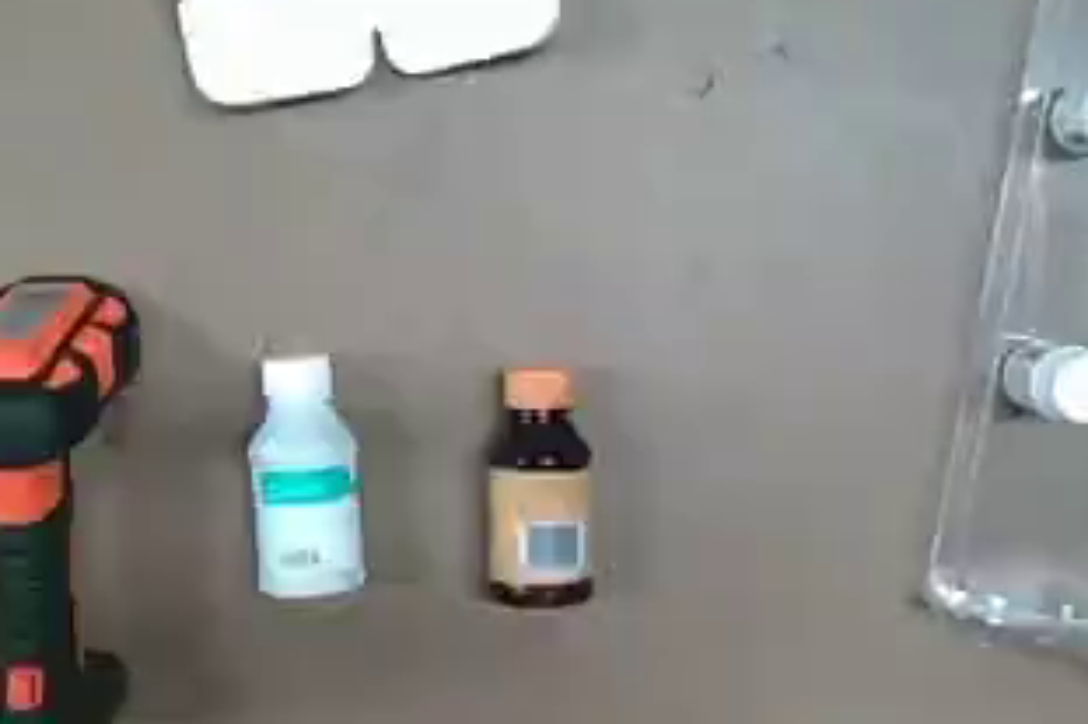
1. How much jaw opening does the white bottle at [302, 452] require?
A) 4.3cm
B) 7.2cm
A
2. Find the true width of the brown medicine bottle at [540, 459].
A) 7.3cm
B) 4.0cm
B
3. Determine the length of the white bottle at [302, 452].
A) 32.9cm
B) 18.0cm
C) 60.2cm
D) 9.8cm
D
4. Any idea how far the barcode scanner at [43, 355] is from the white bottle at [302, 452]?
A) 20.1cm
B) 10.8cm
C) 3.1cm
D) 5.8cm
B
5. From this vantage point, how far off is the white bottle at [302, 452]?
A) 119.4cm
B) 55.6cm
B
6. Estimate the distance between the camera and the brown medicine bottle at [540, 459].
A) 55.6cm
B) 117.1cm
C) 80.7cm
A
